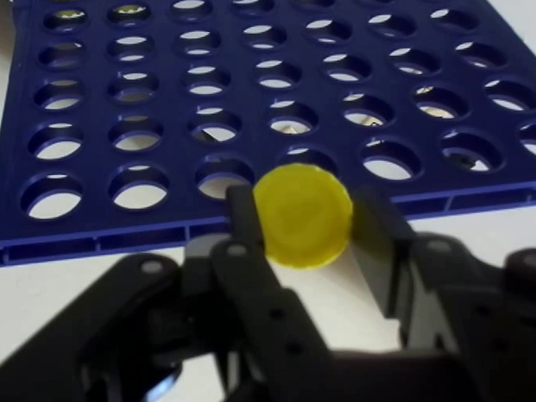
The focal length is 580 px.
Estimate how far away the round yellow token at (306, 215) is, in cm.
16.4
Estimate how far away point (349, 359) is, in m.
0.093
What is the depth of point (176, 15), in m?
0.310
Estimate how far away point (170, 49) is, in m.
0.284
